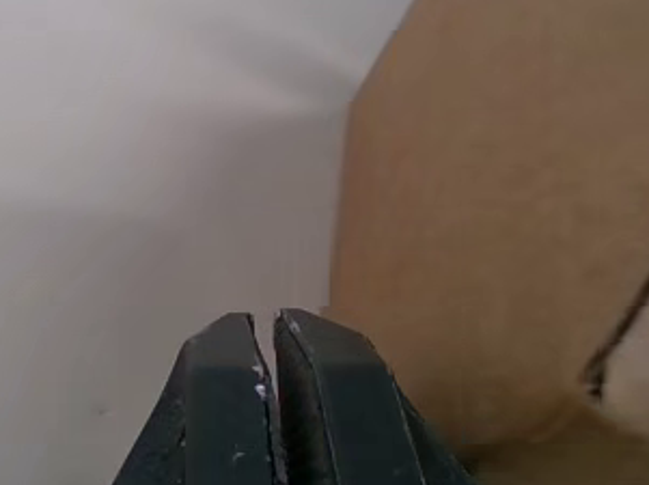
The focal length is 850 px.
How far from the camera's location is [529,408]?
2.81 inches

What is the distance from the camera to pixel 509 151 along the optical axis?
0.301 ft

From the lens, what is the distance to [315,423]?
71 millimetres

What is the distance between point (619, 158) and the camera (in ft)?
0.247

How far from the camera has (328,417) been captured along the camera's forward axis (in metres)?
0.070

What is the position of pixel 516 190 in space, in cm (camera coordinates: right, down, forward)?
(1.8, -0.5, 8.7)

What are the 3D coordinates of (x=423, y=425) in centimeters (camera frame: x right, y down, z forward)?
(0.8, 1.5, 7.1)

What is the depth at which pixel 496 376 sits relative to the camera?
0.252 feet

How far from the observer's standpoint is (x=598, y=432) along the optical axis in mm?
67

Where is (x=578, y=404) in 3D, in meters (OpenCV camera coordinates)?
(0.019, 0.012, 0.067)

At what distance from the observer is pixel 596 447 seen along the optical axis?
68 mm

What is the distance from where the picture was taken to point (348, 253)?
0.137 metres

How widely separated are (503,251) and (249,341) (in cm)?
2.6
